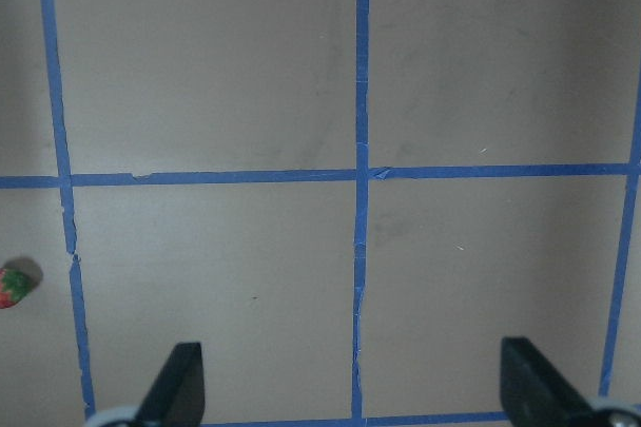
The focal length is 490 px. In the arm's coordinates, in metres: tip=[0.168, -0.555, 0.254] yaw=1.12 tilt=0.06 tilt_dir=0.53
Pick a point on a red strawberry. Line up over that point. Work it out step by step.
Red strawberry: pixel (6, 285)
Going straight down, the gripper lands at: (313, 203)
Offset right in the image: about -0.244 m
Offset up in the image: about -0.054 m
Image right, in the arm's axes = (cos(yaw), sin(yaw)) = (cos(1.12), sin(1.12)) = (0.436, 0.900)
Image up, in the arm's axes = (-sin(yaw), cos(yaw)) = (-0.900, 0.436)
Move = offset right * image right + offset up * image up = -0.244 * (0.436, 0.900) + (-0.054) * (-0.900, 0.436) = (-0.058, -0.243) m
Goal = tip + move = (0.168, -0.555) + (-0.058, -0.243) = (0.110, -0.798) m
Length of the move = sqrt((-0.058)^2 + (-0.243)^2) = 0.250 m
Lined up before the move (within 0.02 m)? 0.250 >= 0.02, so no
